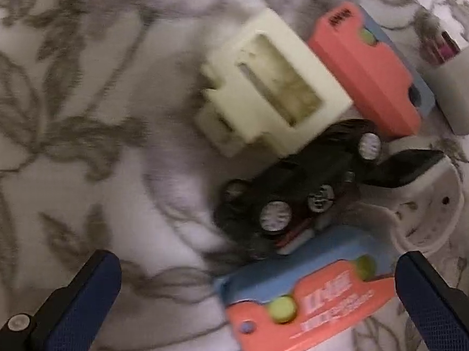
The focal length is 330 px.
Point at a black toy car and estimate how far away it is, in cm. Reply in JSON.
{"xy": [267, 211], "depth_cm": 10.1}
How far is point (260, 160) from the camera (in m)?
0.14
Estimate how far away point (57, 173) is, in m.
0.12
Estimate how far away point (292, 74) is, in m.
0.12
